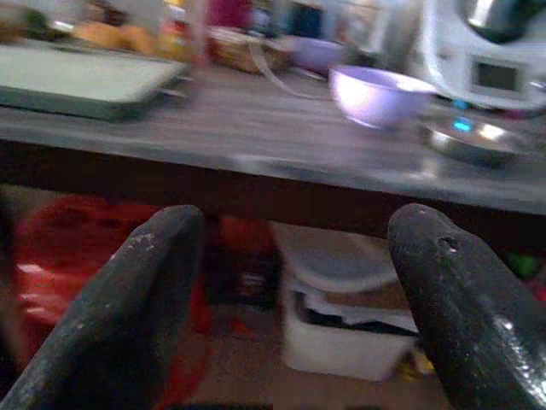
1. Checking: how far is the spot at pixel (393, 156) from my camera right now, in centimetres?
35.9cm
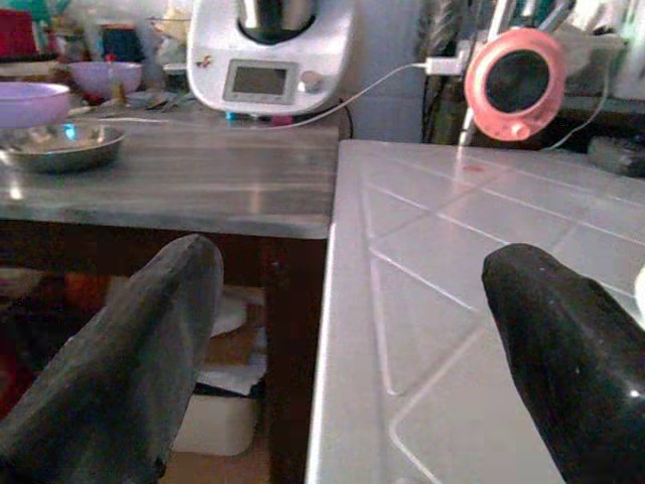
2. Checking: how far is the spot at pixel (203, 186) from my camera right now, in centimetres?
43.9cm
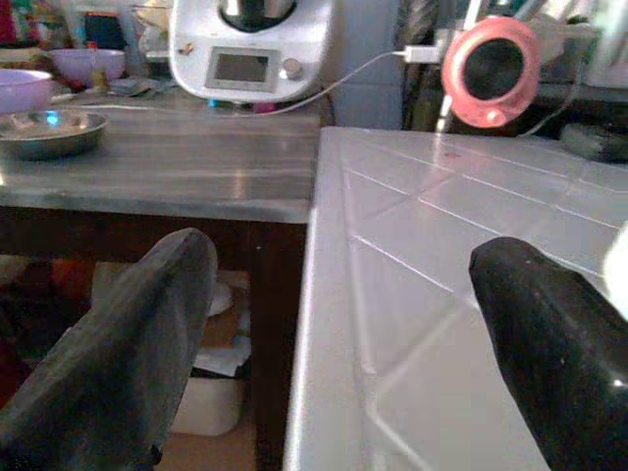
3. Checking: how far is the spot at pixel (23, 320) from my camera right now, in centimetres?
94.6cm
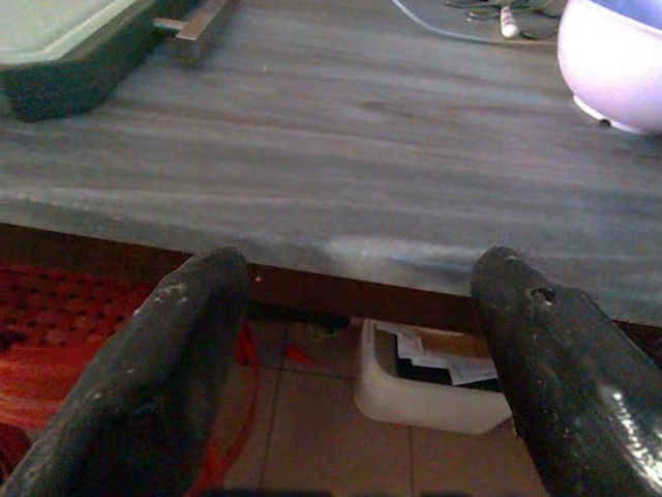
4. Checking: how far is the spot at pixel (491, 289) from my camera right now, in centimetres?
9.0cm
